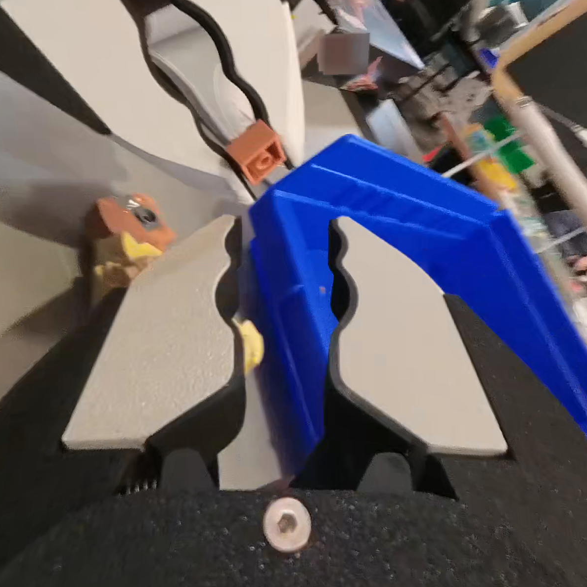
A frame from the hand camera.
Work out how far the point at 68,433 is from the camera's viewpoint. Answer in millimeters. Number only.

66

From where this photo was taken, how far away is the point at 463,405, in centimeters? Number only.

7.3

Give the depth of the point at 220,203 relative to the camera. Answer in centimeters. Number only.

27.1

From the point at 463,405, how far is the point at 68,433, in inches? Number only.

2.6

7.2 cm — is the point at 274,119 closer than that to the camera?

no

